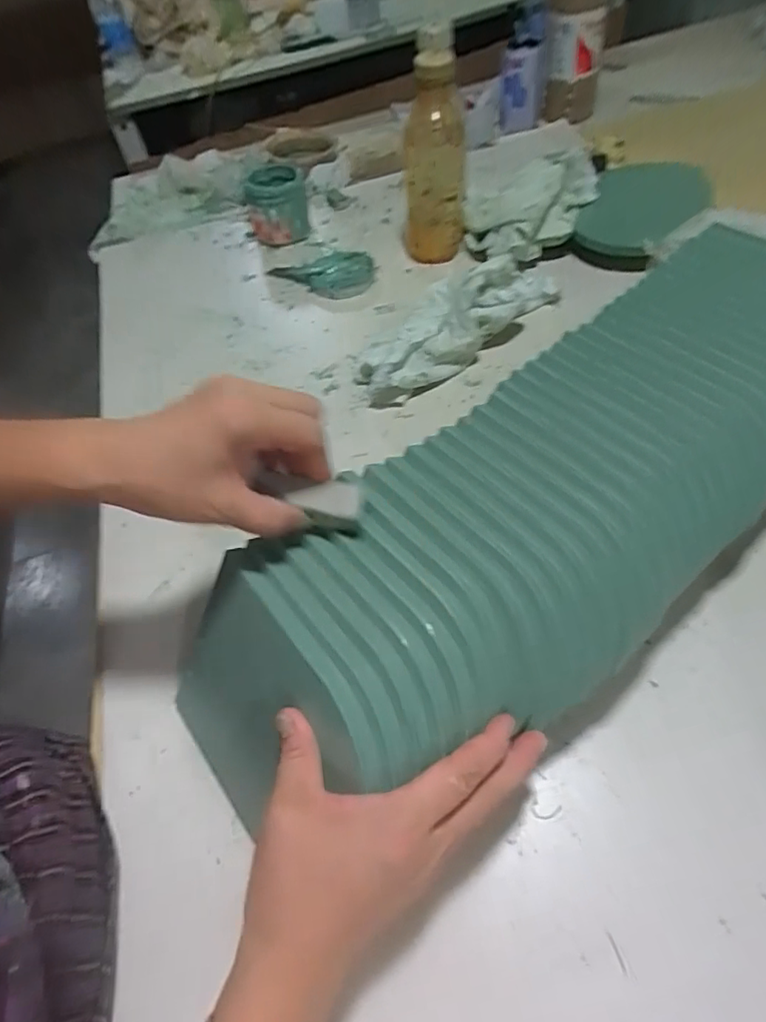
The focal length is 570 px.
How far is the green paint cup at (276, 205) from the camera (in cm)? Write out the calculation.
Opposite edges: (276, 163), (276, 247)
Actual size ≈ 10.9 cm
Size in the image = 247 − 163 = 84 px
Distance from the camera = focal length × actual size ÷ size in the image = 570 × 10.9 ÷ 84 = 74.0 cm
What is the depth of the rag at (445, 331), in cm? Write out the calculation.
Opposite edges: (369, 405), (544, 275)
Actual size ≈ 22.7 cm
Size in the image = √((544 − 369)² + (405 − 275)²) = 218 px
Distance from the camera = focal length × actual size ÷ size in the image = 570 × 22.7 ÷ 218 = 59.4 cm
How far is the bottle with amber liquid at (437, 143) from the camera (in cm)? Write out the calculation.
Opposite edges: (434, 24), (434, 264)
Actual size ≈ 26.8 cm
Size in the image = 264 − 24 = 240 px
Distance from the camera = focal length × actual size ÷ size in the image = 570 × 26.8 ÷ 240 = 63.6 cm
